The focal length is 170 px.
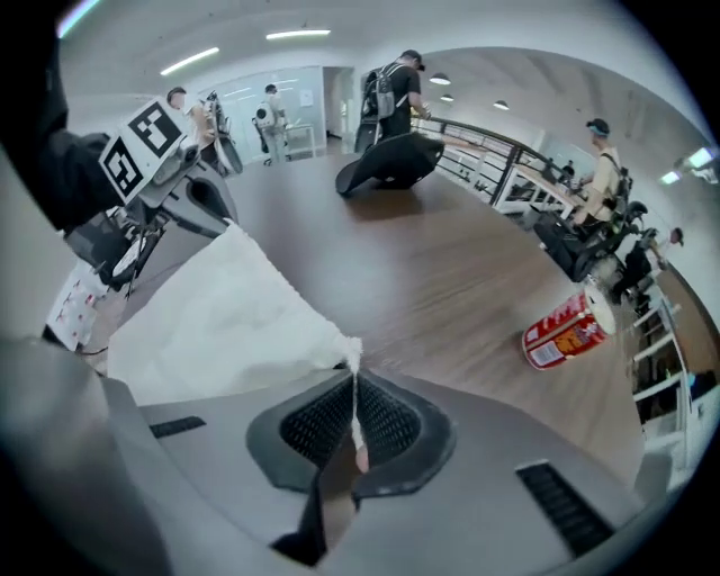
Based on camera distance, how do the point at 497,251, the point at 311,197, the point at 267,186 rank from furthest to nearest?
the point at 267,186, the point at 311,197, the point at 497,251

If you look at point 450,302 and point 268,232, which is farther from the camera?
point 268,232

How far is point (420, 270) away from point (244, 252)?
0.702 ft

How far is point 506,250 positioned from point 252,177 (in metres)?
0.695

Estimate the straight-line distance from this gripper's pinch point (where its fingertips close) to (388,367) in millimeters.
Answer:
44

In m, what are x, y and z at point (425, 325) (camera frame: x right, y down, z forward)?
(0.065, 0.039, 0.156)

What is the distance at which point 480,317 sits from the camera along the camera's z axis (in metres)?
0.159

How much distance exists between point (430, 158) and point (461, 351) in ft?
1.087

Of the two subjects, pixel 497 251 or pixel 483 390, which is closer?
pixel 483 390

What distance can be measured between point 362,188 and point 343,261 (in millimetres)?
231

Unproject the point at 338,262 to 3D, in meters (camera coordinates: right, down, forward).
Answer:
(-0.025, -0.027, 0.205)

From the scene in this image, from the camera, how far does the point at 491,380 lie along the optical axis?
0.394 ft

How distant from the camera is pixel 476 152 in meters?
1.396

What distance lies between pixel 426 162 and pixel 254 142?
5203 mm

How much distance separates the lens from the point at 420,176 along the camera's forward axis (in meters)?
0.303

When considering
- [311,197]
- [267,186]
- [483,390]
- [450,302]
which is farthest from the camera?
[267,186]

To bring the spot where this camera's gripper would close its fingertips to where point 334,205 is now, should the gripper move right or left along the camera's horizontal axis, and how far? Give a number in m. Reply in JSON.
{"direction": "left", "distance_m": 0.037}

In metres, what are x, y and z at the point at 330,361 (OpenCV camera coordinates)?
(-0.021, 0.057, 0.118)

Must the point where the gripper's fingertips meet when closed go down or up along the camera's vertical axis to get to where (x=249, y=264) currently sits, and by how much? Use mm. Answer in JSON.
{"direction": "up", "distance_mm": 76}

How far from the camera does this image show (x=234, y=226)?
0.638ft

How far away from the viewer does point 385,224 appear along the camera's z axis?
25.6cm

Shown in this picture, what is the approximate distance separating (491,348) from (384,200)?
0.962 feet

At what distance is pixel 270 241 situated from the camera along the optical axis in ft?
0.760

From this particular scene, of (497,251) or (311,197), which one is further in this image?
(311,197)

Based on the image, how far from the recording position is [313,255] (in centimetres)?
21.2

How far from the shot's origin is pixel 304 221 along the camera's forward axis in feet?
0.864

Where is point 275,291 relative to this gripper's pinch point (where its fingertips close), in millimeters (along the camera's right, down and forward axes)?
(-74, -46, 50)
